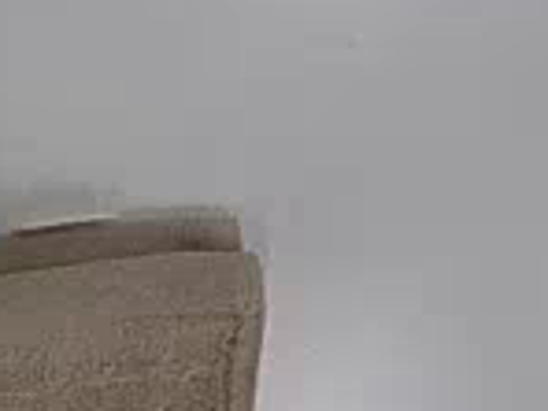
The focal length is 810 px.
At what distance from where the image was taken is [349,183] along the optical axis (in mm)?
263

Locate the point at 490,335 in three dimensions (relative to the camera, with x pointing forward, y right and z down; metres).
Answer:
(0.315, 0.082, 0.050)

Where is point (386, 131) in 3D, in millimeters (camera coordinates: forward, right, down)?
(266, 36, -24)

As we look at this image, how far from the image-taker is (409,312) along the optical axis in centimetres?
29.1

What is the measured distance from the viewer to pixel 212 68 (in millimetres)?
229

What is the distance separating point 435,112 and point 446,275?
61mm

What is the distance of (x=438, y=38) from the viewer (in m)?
0.27

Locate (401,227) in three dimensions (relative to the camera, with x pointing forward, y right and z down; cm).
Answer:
(28.0, 4.3, 0.8)

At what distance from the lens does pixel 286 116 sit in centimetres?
24.5

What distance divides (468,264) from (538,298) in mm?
44

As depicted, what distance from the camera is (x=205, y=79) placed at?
0.23 m

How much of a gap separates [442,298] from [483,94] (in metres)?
0.07

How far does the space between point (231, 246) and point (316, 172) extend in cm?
3.6

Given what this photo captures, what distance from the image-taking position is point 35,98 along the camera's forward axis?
207 mm

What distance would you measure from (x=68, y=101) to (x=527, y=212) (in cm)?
18.1

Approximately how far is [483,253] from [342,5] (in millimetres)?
112

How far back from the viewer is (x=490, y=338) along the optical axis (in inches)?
12.44

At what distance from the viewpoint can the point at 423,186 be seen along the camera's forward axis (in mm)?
280
